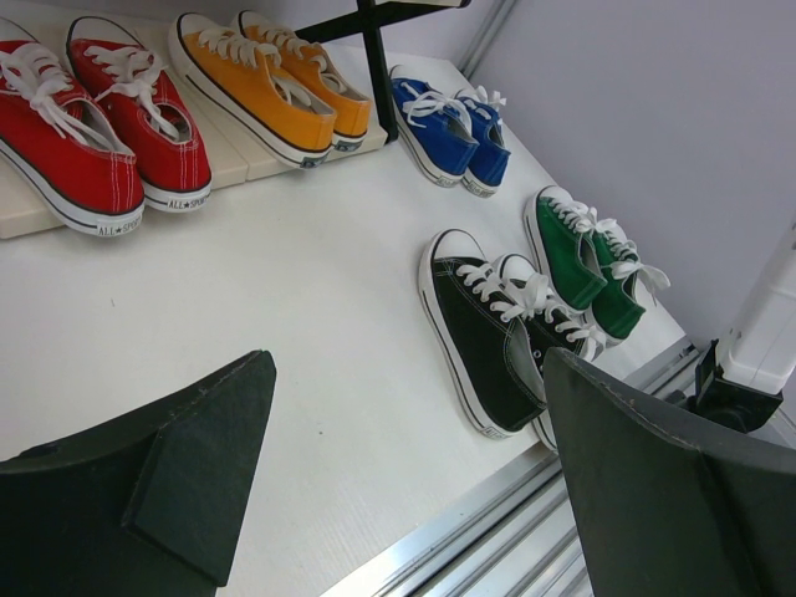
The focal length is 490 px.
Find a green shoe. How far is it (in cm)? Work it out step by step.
Location: (560, 224)
Opposite edges: (535, 254), (593, 244)
Apparent size = √((593 − 535)² + (254 − 244)²) = 59 px
Actual size ≈ 7.8 cm
Distance = focal length × actual size ÷ apparent size = 490 × 7.8 ÷ 59 = 64.8 cm
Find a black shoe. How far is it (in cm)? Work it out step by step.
Location: (476, 322)
Opposite edges: (443, 346), (517, 317)
Apparent size = √((517 − 443)² + (346 − 317)²) = 79 px
Actual size ≈ 8.3 cm
Distance = focal length × actual size ÷ apparent size = 490 × 8.3 ÷ 79 = 51.5 cm
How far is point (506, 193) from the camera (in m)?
0.782
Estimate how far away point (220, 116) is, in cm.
54.3
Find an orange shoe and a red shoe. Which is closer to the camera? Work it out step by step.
Orange shoe: at (236, 71), depth ≈ 52.7 cm
Red shoe: at (59, 139), depth ≈ 37.0 cm
Compare the depths: 37.0 < 52.7
Closer to the camera: red shoe
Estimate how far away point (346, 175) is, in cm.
62.3
